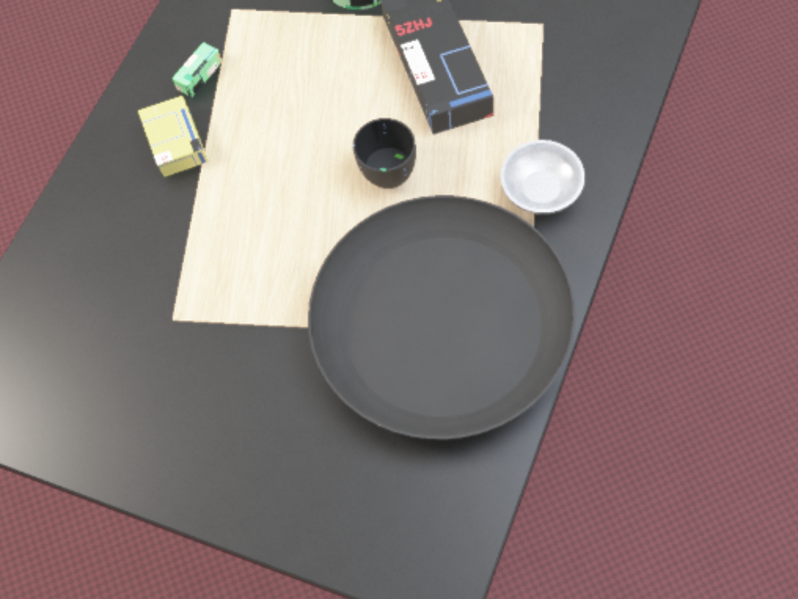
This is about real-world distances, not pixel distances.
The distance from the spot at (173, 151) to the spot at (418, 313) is 31.6 centimetres.
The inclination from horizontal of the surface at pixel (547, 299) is 35 deg.
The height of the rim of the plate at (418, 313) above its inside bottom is 3.0 centimetres.
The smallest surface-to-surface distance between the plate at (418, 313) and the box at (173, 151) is 19.1 centimetres.
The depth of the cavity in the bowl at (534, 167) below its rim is 2.1 centimetres.
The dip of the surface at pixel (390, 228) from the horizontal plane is 42 deg.
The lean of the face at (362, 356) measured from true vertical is 90 deg.
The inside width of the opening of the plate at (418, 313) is 25.5 centimetres.
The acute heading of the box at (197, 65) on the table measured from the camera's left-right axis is 57 deg.
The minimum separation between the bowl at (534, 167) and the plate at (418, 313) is 1.8 centimetres.
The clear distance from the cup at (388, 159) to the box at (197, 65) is 20.6 centimetres.
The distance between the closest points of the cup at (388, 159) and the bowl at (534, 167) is 9.0 centimetres.
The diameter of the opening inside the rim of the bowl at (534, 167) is 8.1 centimetres.
